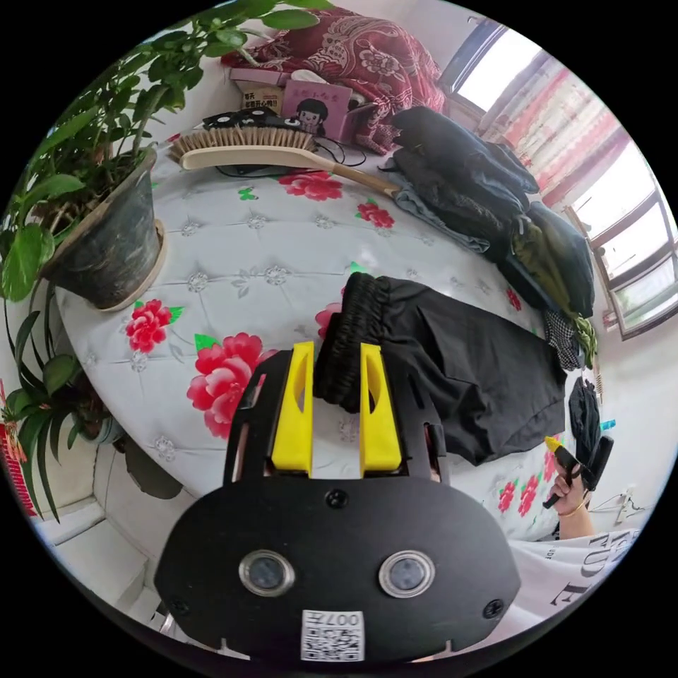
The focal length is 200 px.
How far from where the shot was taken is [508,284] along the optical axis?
0.448 metres

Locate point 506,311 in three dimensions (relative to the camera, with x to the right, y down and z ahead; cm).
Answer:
(42.3, -8.5, 40.2)

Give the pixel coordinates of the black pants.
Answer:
[481,368]

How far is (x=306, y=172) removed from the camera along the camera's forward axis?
33.8 cm

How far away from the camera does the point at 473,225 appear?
1.191 ft

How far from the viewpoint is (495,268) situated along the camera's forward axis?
446mm

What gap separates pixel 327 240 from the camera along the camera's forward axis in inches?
11.59

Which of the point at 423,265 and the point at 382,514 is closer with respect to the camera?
the point at 382,514

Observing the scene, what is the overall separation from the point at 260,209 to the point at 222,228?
2.95 inches

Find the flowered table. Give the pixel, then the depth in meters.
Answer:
(233, 248), 0.249 meters

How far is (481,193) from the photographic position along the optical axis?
29.8cm

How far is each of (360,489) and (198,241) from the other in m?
0.359

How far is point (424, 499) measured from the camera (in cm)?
4.5

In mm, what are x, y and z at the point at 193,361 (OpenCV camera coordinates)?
(-174, 20, 196)

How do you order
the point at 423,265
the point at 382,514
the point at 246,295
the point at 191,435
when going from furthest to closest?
the point at 423,265
the point at 246,295
the point at 191,435
the point at 382,514

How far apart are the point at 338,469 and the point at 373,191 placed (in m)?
0.531

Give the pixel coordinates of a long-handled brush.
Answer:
(246, 145)

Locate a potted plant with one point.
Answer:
(106, 248)

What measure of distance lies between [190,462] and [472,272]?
61.4 centimetres

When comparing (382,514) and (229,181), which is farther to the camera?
(229,181)

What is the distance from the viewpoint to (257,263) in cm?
25.3
